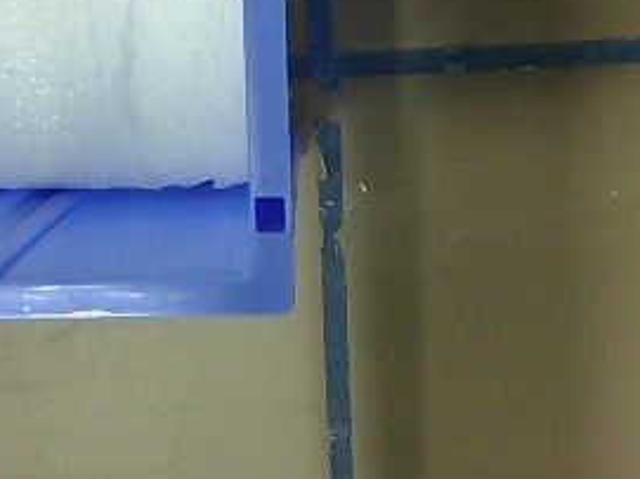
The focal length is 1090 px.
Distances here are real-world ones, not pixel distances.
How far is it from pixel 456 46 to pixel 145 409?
199 millimetres

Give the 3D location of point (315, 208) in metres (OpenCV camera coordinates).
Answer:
(-0.002, -0.013, 0.447)

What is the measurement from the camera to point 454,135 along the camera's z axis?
17.35 inches

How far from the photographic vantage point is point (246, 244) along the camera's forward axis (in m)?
0.345

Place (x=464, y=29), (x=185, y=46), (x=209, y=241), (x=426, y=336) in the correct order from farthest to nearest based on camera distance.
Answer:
(x=426, y=336) > (x=464, y=29) > (x=185, y=46) > (x=209, y=241)

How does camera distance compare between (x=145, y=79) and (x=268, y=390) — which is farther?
(x=268, y=390)

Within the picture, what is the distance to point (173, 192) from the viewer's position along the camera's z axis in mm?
415

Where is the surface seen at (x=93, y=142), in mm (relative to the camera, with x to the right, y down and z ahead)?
(-85, -36, 407)

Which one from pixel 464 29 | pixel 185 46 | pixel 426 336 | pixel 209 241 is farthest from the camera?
pixel 426 336

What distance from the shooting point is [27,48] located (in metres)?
0.399

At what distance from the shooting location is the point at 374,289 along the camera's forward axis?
0.455 metres

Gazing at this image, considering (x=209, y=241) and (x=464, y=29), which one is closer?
(x=209, y=241)

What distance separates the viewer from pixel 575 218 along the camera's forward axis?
0.449 meters

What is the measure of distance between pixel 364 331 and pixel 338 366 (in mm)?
19

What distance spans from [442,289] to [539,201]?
0.053 metres

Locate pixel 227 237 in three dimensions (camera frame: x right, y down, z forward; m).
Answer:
(-0.030, -0.001, 0.354)

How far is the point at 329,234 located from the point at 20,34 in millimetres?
146

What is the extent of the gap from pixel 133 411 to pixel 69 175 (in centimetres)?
11.3

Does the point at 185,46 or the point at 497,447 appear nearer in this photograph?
the point at 185,46

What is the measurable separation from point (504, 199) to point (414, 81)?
0.199ft

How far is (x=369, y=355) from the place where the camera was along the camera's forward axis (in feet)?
1.512

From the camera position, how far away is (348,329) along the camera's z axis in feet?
1.504

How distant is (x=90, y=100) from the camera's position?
1.323 feet
